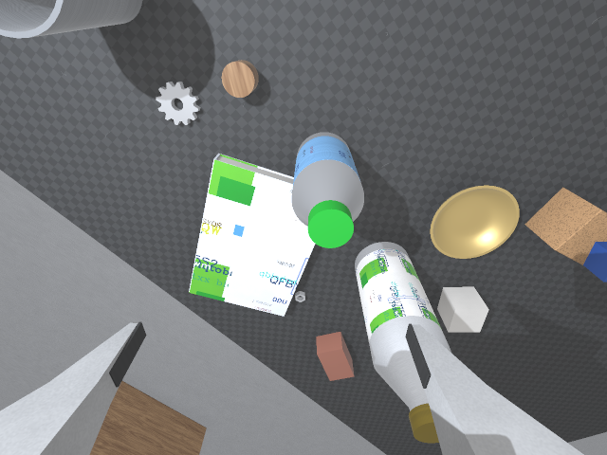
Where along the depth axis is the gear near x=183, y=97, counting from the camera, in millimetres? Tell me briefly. About 287 millimeters.
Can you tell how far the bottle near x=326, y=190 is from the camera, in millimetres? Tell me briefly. Around 214 millimeters.
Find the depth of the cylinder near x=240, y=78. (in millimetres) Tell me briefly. It's roughly 263 millimeters from the lens.
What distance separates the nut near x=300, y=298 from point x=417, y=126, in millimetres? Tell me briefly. Best guess: 256 millimeters.
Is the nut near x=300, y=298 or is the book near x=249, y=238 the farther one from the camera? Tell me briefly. The nut is farther.
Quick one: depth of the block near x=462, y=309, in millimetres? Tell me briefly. It's about 374 millimeters away.
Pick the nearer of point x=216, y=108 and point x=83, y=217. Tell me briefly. The closer one is point x=216, y=108.
